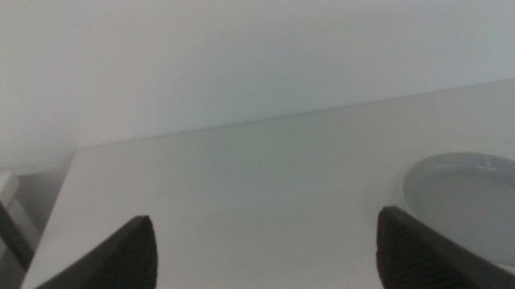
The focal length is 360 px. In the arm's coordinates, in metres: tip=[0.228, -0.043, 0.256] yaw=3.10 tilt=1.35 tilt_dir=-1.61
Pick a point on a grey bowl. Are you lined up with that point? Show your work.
Grey bowl: at (471, 201)
Where the gripper would land if lowered vertically: below the image
Gap right in the image ≈ 0.252 m
Gap up in the image ≈ 0.252 m
Image right, in the arm's axes = (cos(yaw), sin(yaw)) = (cos(3.10), sin(3.10)) = (-0.999, 0.042)
Image up, in the arm's axes = (-sin(yaw), cos(yaw)) = (-0.042, -0.999)
Move = gap right · image right + gap up · image up = 0.252 · (-0.999, 0.042) + 0.252 · (-0.042, -0.999) = (-0.262, -0.241) m
Target = tip + move = (0.228, -0.043) + (-0.262, -0.241) = (-0.034, -0.284) m
Length of the move = √((-0.262)² + (-0.241)²) = 0.356 m
Lined up (within 0.02 m)? 0.356 ≥ 0.02, so no
